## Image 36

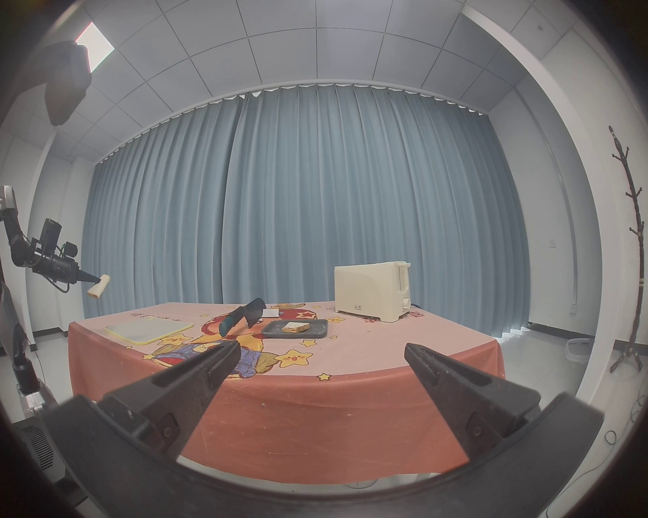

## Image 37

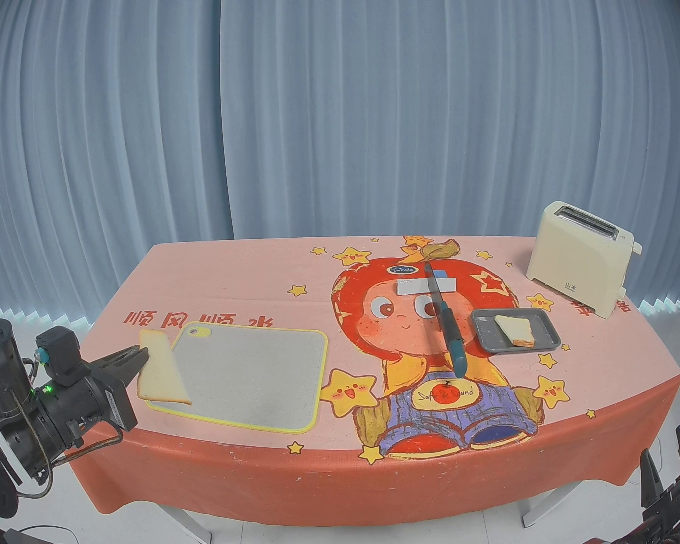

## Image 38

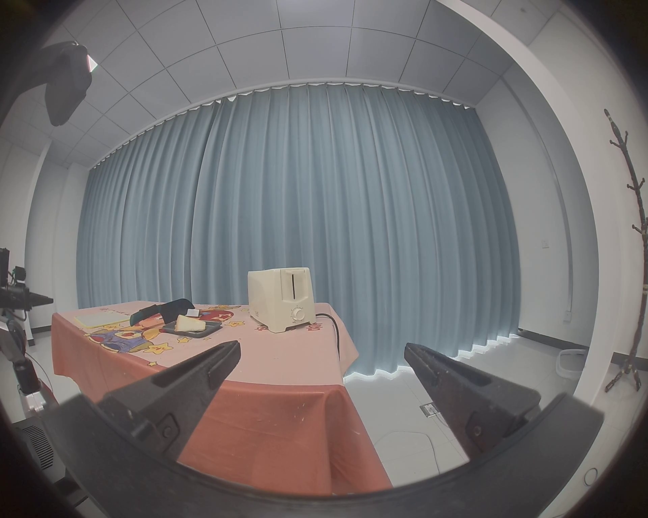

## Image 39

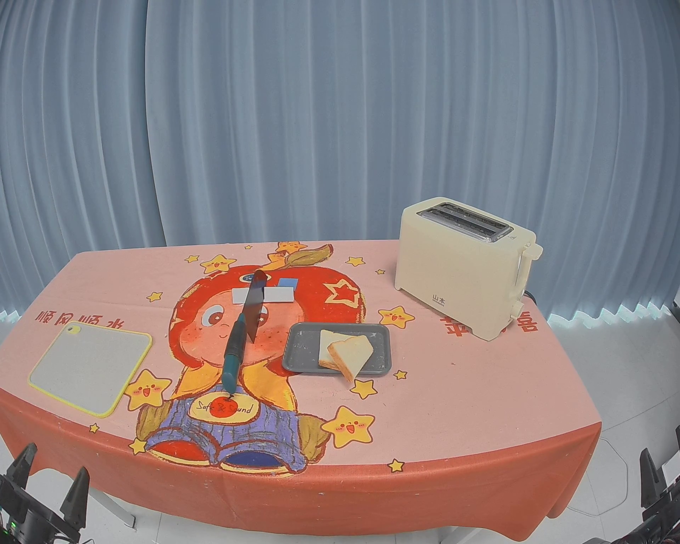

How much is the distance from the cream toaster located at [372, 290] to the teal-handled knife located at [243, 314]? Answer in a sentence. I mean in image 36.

The cream toaster located at [372, 290] and the teal-handled knife located at [243, 314] sit about 0.35 m from each other.

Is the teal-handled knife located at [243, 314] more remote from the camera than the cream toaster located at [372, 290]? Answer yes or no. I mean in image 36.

No.

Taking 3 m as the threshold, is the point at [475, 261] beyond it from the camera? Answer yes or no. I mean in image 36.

No.

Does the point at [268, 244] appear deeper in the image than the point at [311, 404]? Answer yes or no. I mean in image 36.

Yes.

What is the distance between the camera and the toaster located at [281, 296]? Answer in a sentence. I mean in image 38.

The depth of the toaster located at [281, 296] is 0.43 m.

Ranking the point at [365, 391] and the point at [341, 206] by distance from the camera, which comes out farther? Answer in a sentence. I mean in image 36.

When the point at [365, 391] and the point at [341, 206] are compared by camera distance, the farther is the point at [341, 206].

